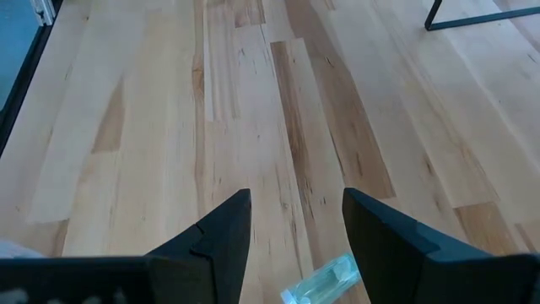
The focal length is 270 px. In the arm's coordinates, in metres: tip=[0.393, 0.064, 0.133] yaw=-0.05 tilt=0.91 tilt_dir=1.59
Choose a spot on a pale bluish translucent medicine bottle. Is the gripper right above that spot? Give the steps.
Pale bluish translucent medicine bottle: pixel (321, 288)
Where the gripper would land: (302, 260)
Gap right in the picture ≈ 0.014 m
Gap up in the picture ≈ -0.022 m
Picture right, in the arm's axes = (cos(yaw), sin(yaw)) = (cos(-0.05), sin(-0.05)) = (0.999, -0.050)
Picture up, in the arm's axes = (-sin(yaw), cos(yaw)) = (0.050, 0.999)
Move = gap right × picture right + gap up × picture up = 0.014 × (0.999, -0.050) + (-0.022) × (0.050, 0.999) = (0.013, -0.023) m
Goal = tip + move = (0.393, 0.064) + (0.013, -0.023) = (0.406, 0.041) m
Distance to move = √(0.013² + (-0.023)²) = 0.026 m
Lined up (within 0.02 m)? 0.026 ≥ 0.02, so no
